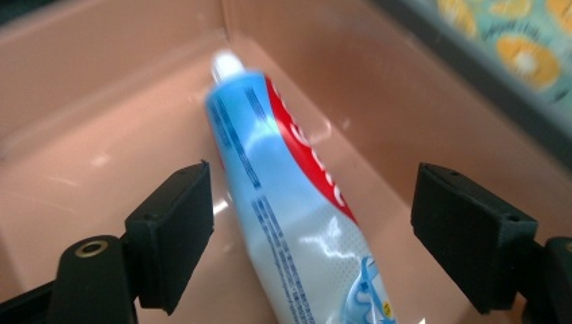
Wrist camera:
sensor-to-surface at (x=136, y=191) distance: 0.16 m
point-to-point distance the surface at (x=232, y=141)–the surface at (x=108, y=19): 0.09 m
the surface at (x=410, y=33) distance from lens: 0.10 m
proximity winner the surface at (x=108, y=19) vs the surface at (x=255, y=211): the surface at (x=255, y=211)
